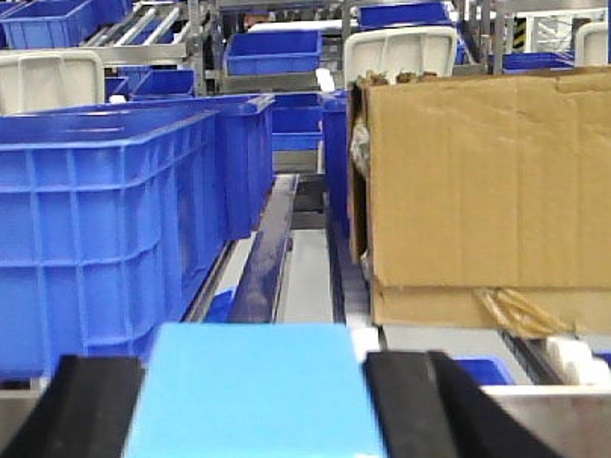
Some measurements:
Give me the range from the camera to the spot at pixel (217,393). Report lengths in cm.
9.6 cm.

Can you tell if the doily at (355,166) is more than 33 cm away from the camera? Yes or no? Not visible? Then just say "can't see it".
can't see it

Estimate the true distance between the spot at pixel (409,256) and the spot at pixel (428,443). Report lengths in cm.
47.4 cm.

